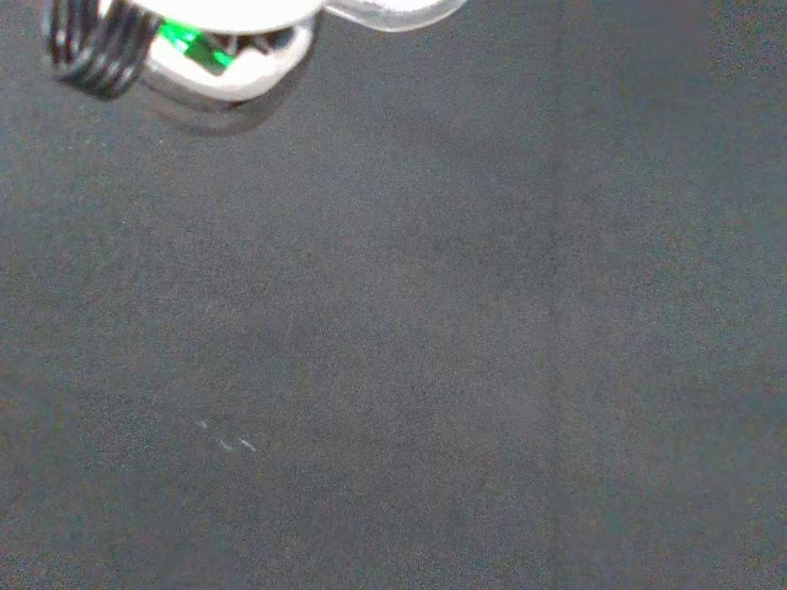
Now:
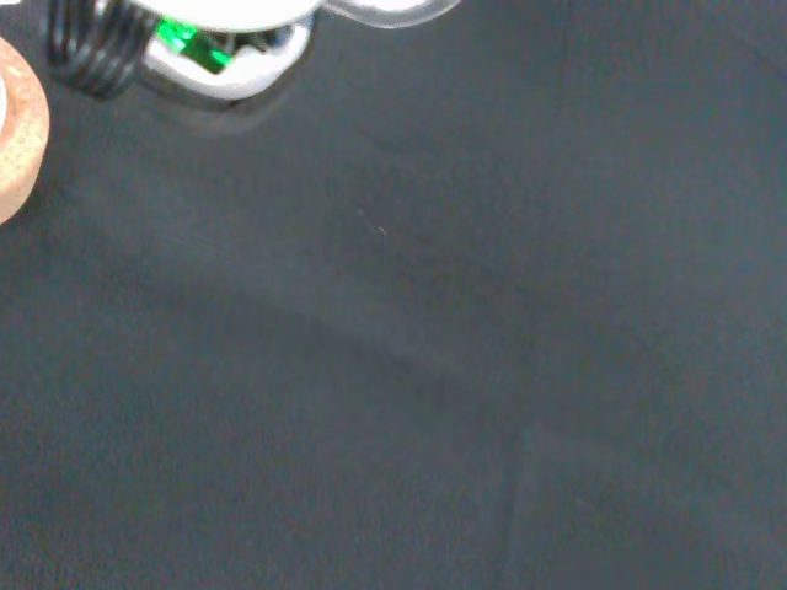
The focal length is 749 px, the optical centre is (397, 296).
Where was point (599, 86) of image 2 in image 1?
[622, 115]
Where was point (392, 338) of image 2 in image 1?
out of view
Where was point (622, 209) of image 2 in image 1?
[699, 287]
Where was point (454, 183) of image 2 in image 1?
[377, 336]
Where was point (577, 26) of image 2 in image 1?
[570, 45]
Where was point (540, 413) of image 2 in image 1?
out of view
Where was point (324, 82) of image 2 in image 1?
[143, 250]
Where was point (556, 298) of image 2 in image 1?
[594, 478]
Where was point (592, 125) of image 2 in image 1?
[618, 175]
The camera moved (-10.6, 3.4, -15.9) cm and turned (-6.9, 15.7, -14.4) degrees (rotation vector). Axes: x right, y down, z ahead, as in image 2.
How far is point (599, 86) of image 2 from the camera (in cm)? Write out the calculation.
Same point in image 1: (622, 115)
Lens distortion: small
Without the rotation = (622, 115) rotated by (6.9, -15.7, 14.4) degrees = (464, 65)
Shift in x = 464 - 599 = -135 px
Pixels from centre = 464 - 397 = 67 px
Depth = (focal length × move right - pixels from centre × move ahead) / shift = (749 × (-10.6) - 67 × (-15.9)) / (-135) = (-7939.4 - (-1065.3)) / (-135) = -6874.1 / (-135) = 50.9 cm
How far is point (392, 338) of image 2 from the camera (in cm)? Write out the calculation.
Same point in image 1: out of view, so can't triangulate
Depth ≈ 35.0 cm
